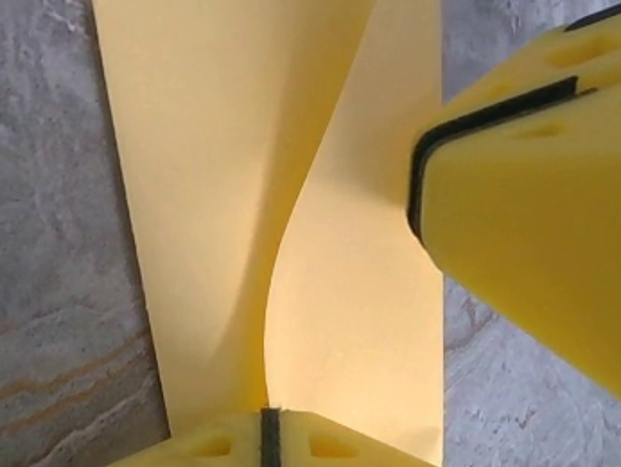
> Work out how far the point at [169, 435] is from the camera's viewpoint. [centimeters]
about 9.2 centimeters
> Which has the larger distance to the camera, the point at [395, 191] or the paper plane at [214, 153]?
the point at [395, 191]
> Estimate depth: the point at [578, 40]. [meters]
about 0.104 meters
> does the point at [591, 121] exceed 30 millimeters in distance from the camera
yes
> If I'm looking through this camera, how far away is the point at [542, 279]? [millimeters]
about 80 millimeters
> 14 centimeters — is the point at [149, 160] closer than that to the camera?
yes
